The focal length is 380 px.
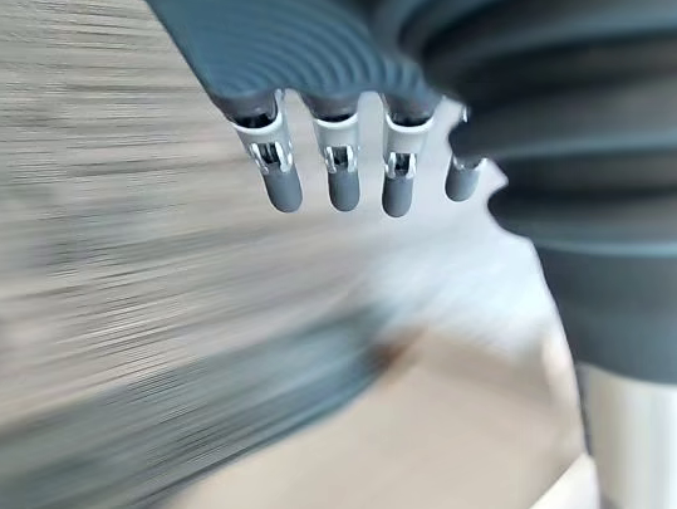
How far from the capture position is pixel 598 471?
89 millimetres

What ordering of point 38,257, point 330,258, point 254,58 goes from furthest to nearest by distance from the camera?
1. point 330,258
2. point 38,257
3. point 254,58

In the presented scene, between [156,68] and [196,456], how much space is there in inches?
24.87

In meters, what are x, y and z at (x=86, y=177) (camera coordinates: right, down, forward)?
(-0.359, -0.109, 0.564)

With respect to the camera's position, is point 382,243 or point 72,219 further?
point 382,243

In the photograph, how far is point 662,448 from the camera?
0.074 metres

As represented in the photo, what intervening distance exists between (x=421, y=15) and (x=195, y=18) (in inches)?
1.69

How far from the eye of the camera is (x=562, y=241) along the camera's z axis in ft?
0.211

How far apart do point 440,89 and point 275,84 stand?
42mm

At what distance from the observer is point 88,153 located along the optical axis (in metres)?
0.567

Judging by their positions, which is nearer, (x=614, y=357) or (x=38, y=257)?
(x=614, y=357)

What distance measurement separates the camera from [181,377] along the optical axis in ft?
2.069

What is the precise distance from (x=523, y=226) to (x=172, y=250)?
0.635 metres

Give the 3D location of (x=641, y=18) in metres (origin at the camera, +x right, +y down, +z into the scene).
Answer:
(0.035, -0.028, 0.042)

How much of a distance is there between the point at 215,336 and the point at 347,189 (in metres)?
0.557

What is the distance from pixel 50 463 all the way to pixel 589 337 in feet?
2.220

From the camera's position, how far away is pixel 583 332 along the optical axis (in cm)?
7.5

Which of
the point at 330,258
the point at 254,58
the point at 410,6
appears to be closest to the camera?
the point at 410,6

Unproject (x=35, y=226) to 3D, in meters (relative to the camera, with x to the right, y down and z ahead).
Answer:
(-0.402, -0.037, 0.529)

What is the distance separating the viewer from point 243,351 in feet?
2.275

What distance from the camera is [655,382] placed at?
0.225 feet

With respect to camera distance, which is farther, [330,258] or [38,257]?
[330,258]

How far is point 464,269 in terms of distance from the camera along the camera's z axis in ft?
3.499
